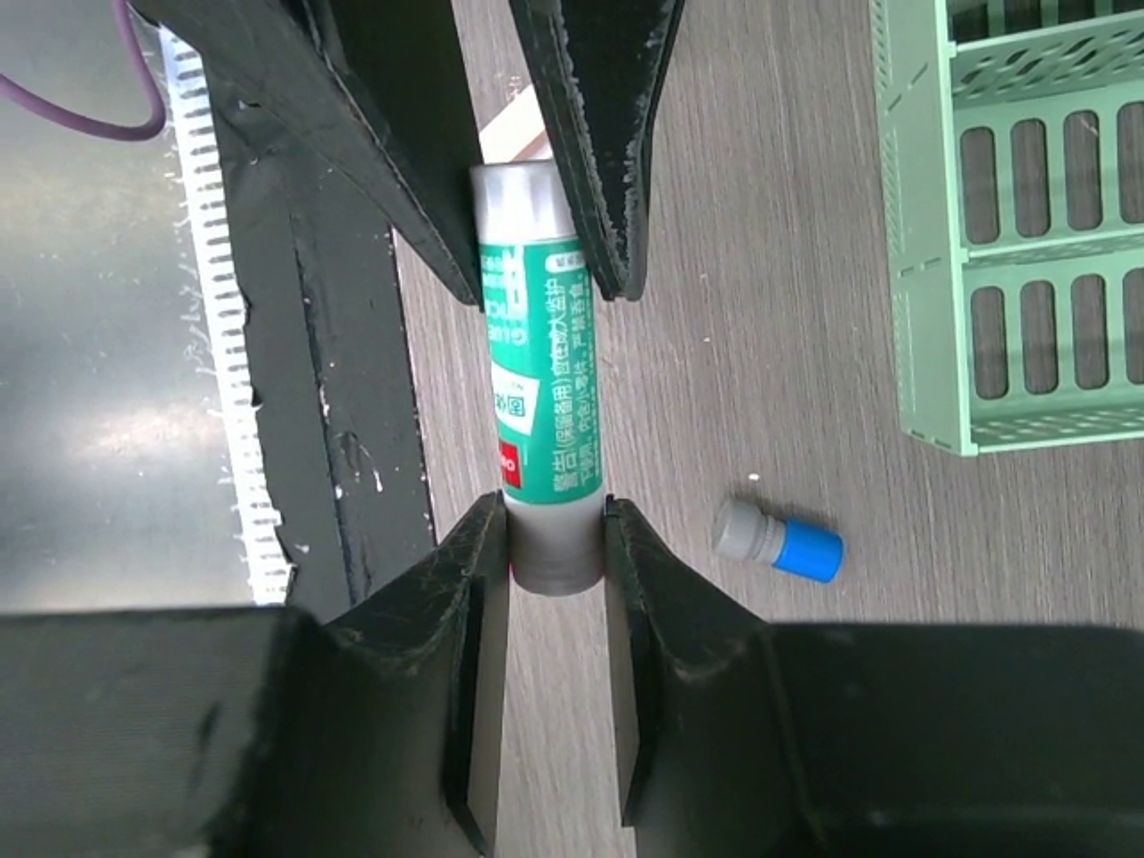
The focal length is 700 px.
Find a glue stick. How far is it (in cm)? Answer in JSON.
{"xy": [533, 272], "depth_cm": 11.4}
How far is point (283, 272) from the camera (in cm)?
42.0
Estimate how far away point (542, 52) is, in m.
0.076
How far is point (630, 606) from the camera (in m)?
0.095
